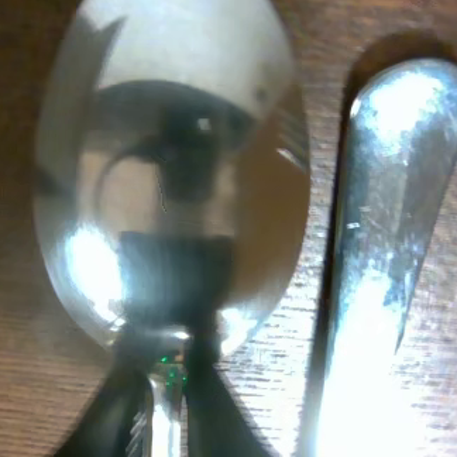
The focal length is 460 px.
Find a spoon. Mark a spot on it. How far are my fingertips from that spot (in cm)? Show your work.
Where the fingertips would meet: pixel (161, 369), depth ≈ 9.5 cm
Spoon: pixel (174, 191), depth ≈ 7.6 cm
Ahead = object depth - fingertip depth = 7.6 - 9.5 = -1.9 cm
Right of the fingertips ≈ 0.2 cm
Down from the fingertips ≈ -3.7 cm
Total distance = √(ahead² + right² + down²) = √((-1.9)² + 0.2² + (-3.7)²) = 4.2 cm
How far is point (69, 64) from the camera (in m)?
0.070
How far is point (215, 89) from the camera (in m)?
0.070
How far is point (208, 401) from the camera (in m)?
0.068
